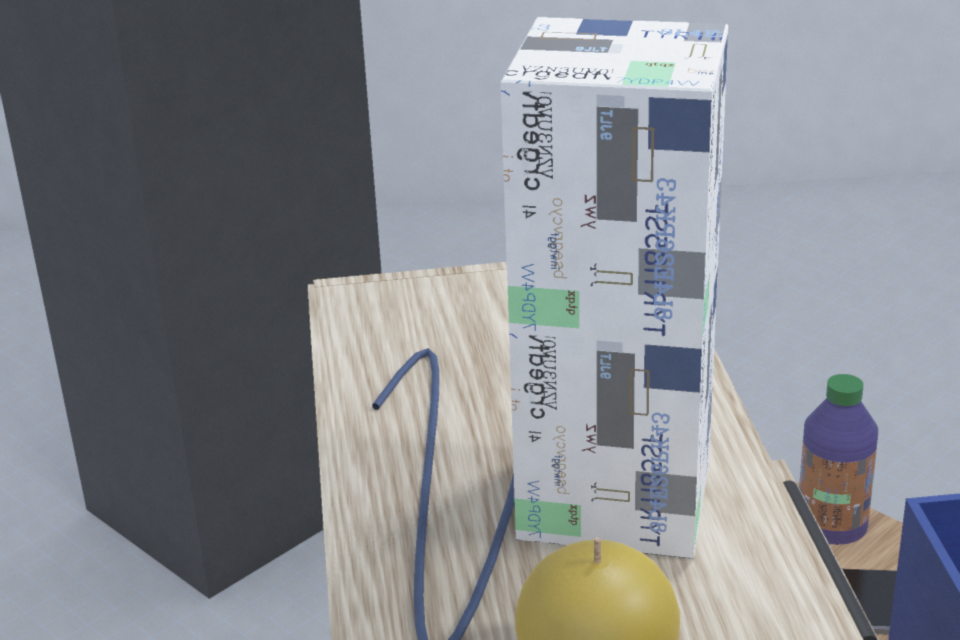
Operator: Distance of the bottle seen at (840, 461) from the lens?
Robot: 129 centimeters
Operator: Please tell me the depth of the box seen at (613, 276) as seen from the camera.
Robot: 59 centimeters
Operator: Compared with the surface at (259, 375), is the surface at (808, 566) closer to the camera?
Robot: yes
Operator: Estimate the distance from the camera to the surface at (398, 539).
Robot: 67 centimeters
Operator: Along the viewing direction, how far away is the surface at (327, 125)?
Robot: 252 centimeters
